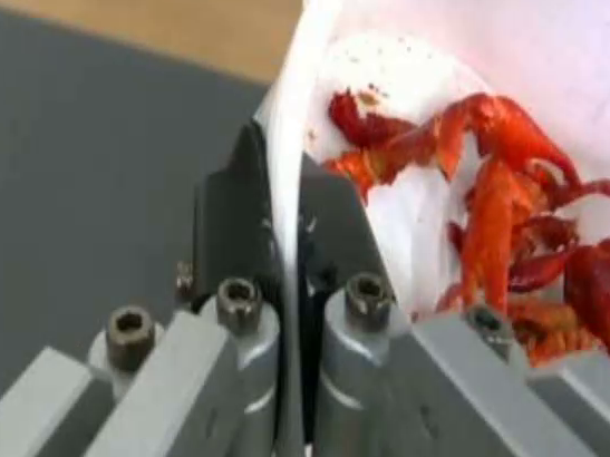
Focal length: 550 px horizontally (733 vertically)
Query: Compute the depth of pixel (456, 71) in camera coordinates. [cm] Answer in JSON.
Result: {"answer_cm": 23.5}
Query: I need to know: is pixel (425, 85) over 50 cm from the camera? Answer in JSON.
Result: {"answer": false}
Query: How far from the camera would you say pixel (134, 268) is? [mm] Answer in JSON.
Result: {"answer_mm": 356}
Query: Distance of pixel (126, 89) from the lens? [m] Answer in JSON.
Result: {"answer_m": 0.412}
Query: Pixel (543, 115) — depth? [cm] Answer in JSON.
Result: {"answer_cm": 24.0}
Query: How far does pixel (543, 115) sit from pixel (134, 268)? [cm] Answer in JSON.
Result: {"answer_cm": 24.7}
